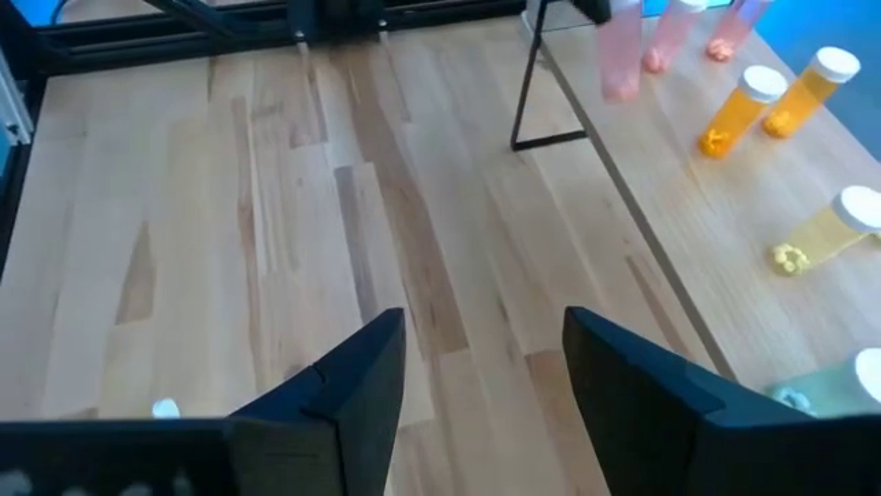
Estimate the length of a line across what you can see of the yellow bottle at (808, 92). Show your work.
Actual size ≈ 2.4 cm
Edges: (797, 80), (821, 105)
Apparent size = √((821 - 797)² + (105 - 80)²) = 35 px
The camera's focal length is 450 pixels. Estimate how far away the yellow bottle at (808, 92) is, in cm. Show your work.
Distance from the camera = focal length × actual size / apparent size = 450 × 2.4 / 35 = 30.9 cm
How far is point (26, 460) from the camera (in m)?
0.036
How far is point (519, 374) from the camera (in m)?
0.388
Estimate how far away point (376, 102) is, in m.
0.539
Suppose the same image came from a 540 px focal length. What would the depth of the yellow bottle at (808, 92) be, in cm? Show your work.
Distance from the camera = focal length × actual size / apparent size = 540 × 2.4 / 35 = 37.0 cm
